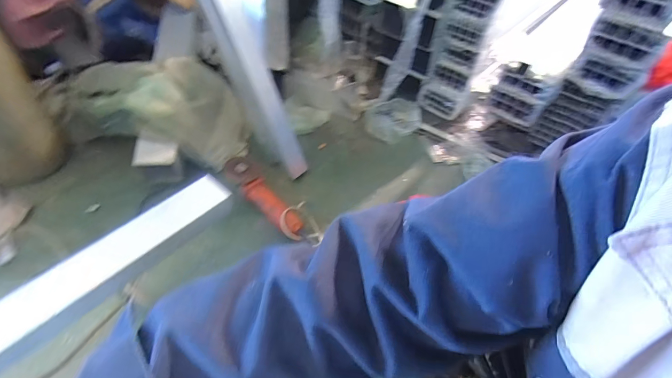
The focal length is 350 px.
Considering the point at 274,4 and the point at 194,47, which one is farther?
the point at 194,47

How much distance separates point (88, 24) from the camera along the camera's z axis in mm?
1143

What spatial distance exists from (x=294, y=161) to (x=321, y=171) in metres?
0.102

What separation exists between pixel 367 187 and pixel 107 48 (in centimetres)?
103.5

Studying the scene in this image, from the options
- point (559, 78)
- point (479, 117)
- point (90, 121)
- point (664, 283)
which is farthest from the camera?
point (479, 117)

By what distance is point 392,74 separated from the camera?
1.104 metres

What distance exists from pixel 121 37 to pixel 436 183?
3.850ft

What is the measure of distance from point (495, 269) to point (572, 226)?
2.02 inches

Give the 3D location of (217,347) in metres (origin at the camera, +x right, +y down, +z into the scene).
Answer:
(-0.079, 0.106, 0.234)

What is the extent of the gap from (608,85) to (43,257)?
138.1 cm

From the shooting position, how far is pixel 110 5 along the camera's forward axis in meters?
1.132

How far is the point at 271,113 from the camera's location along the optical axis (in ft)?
3.496

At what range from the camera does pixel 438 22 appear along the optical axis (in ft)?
3.217

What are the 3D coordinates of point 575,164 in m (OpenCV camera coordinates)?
(0.142, -0.015, 0.208)

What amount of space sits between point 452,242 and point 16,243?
105.7 cm

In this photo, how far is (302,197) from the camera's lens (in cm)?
97.1

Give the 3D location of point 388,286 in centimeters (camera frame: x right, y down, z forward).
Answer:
(3.4, 6.3, 22.4)

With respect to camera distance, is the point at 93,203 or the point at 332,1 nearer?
the point at 93,203

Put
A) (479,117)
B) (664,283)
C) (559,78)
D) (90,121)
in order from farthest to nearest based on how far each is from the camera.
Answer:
(479,117)
(90,121)
(559,78)
(664,283)

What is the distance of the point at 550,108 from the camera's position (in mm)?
932

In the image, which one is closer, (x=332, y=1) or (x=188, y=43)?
(x=332, y=1)

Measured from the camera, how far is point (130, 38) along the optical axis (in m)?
1.223

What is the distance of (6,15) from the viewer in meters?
1.132
